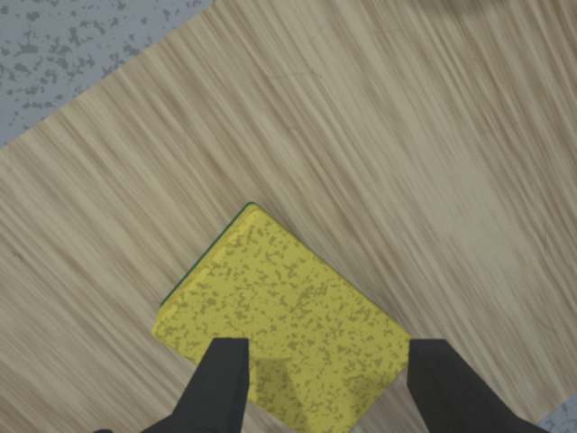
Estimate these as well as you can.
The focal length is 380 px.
The sponge lies ahead of the gripper tips, along the gripper axis, by 4 cm.
The left/right gap between the gripper fingers and the spot at (409, 310) measures 4 cm to the right.
The spot at (186, 72) sits 11 cm from the gripper's fingertips.
For the fingers to line up with the sponge, the hand should shift 1 cm to the left.
With respect to the gripper tips, the lateral displacement of the spot at (407, 119) is 4 cm to the right.
